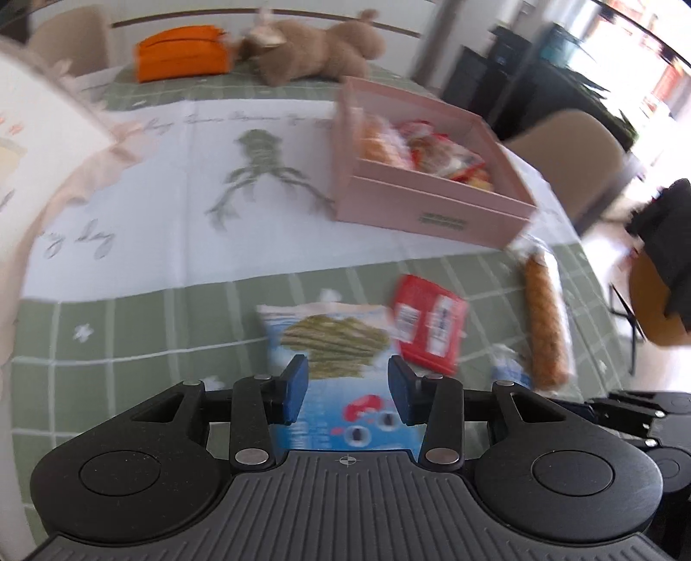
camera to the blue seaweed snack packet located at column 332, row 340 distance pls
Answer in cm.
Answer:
20.0 centimeters
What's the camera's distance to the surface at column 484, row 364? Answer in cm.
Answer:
23.9 centimeters
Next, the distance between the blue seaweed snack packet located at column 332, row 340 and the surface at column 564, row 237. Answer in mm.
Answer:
391 millimeters
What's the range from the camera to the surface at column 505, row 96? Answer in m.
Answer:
1.810 meters
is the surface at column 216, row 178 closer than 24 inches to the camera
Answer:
Yep
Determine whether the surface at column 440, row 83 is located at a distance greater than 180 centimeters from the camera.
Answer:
Yep
